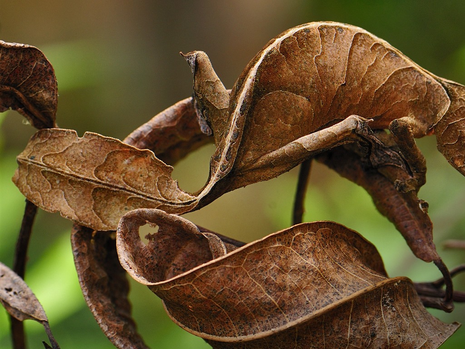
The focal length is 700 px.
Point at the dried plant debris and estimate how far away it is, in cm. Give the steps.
Position in the image: (278, 286)
Edge pixels: (119, 256), (457, 326)
Span in the image = sqrt((457 - 119)^2 + (326 - 256)^2) = 345 px
Actual span ≈ 5.8 cm
Depth = focal length * actual span / span in the image = 700 * 5.8 / 345 = 11.8 cm
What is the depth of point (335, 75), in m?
0.127
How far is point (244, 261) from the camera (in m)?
0.114
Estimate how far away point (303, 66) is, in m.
0.125
